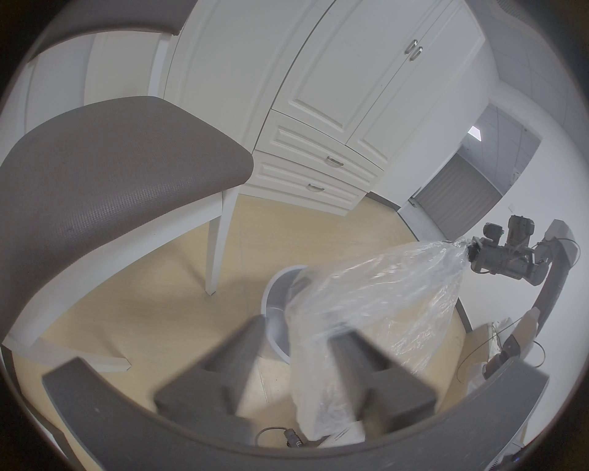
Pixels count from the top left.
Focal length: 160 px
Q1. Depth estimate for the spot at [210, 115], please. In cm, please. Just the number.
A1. 45.9

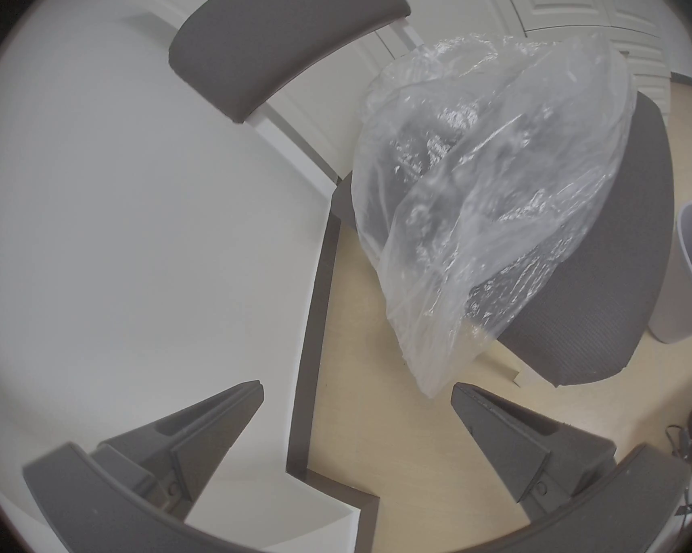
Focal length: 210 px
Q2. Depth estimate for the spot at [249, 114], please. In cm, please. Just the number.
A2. 23.5

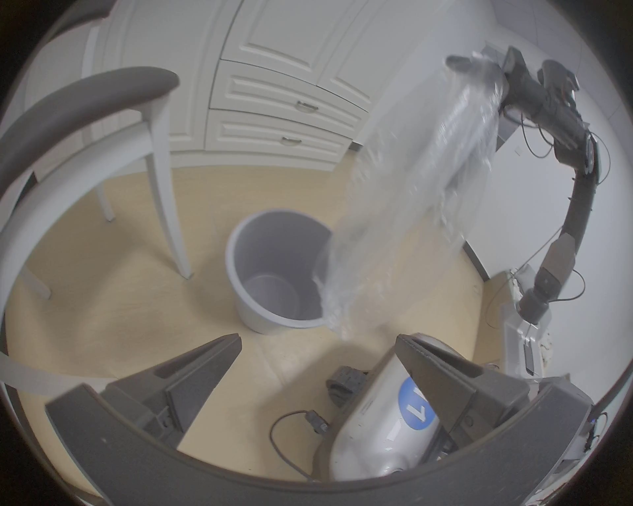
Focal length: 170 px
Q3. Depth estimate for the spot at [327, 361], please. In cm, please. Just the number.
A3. 42.5

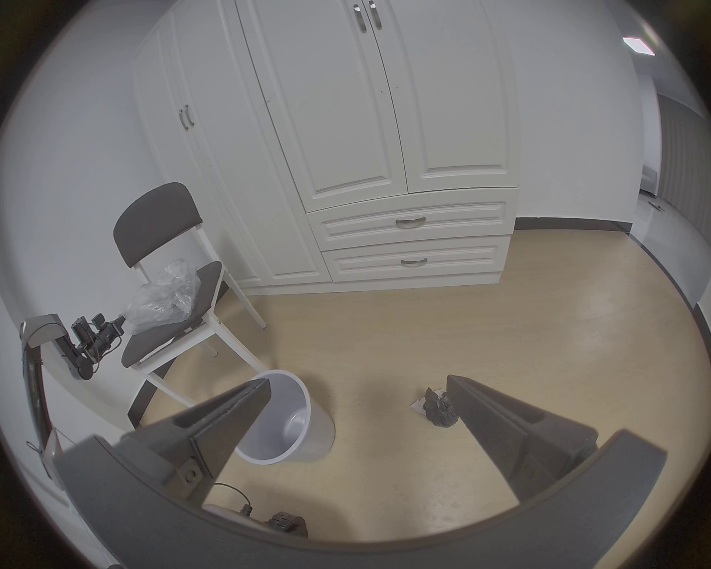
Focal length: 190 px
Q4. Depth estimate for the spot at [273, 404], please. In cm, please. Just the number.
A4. 48.9

